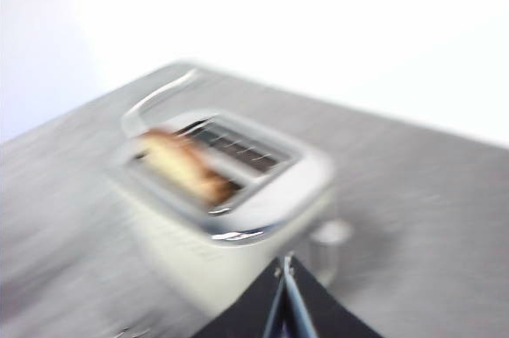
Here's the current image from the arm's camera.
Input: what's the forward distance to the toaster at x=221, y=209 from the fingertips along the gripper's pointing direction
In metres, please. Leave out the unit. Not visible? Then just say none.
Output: 0.235
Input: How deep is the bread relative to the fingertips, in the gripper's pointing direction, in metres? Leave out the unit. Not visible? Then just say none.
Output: 0.269
